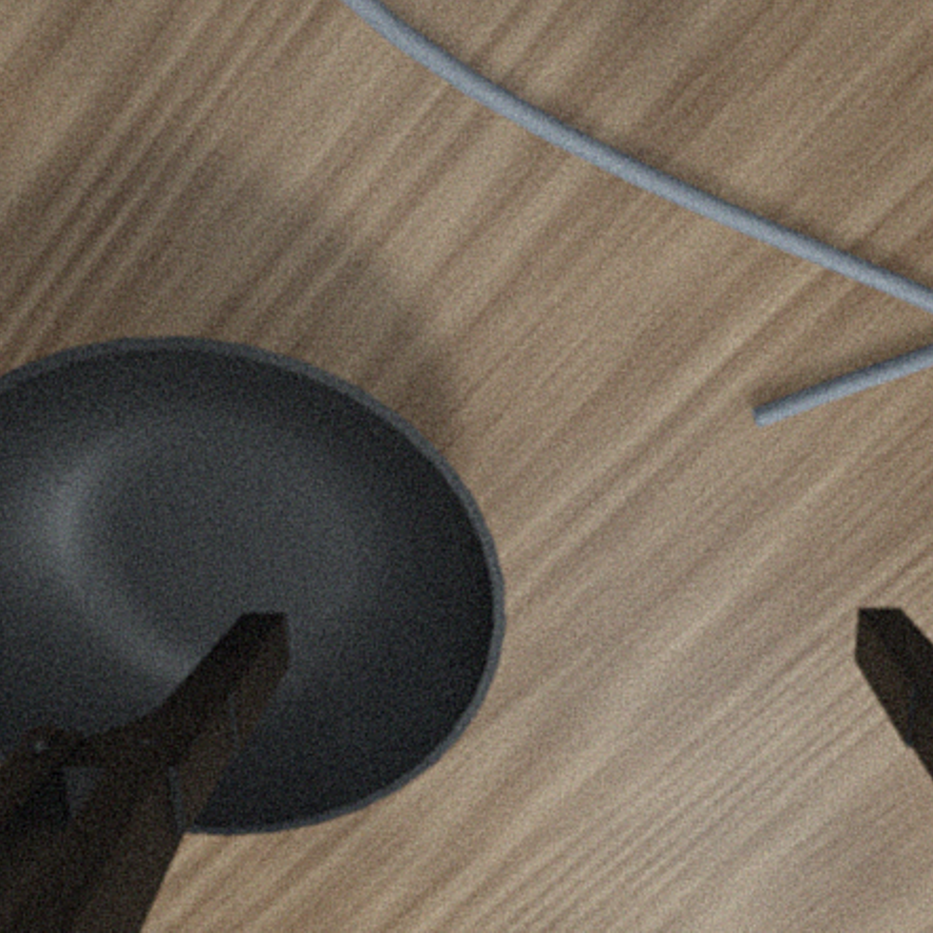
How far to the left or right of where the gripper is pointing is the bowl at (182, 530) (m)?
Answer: 0.104 m to the left
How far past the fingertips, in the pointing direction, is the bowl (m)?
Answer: 0.072 m
